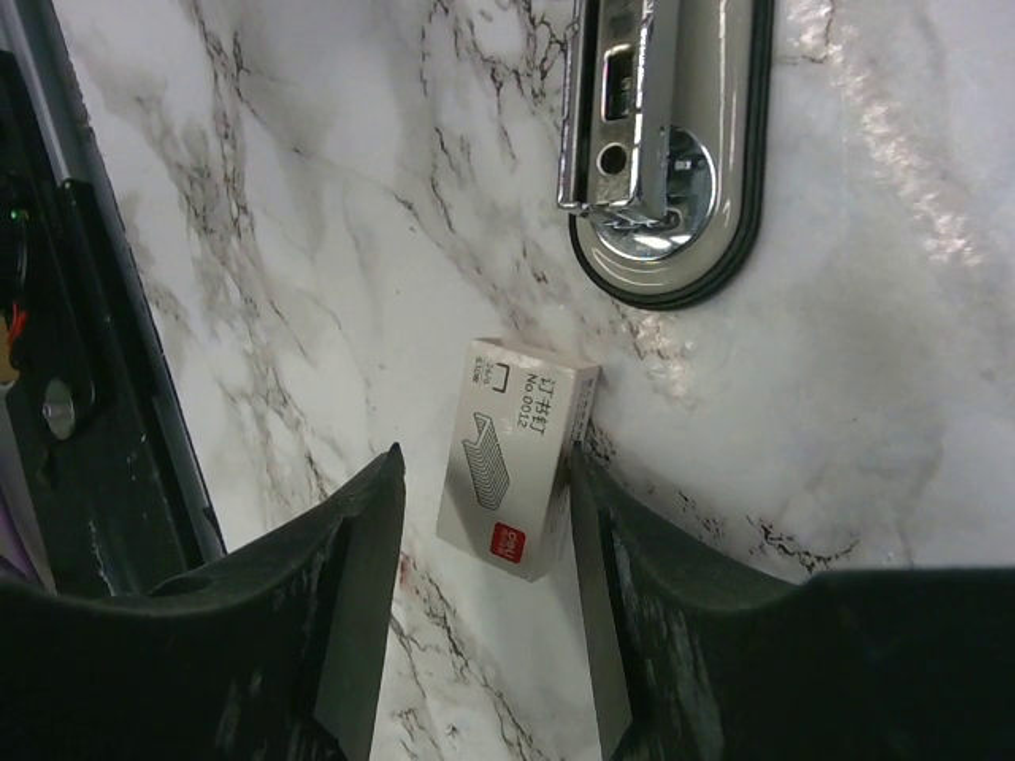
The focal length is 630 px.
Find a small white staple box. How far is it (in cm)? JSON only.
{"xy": [527, 397], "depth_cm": 14.7}
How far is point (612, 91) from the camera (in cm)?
11.7
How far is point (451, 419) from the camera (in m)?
0.18
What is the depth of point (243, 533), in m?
0.24
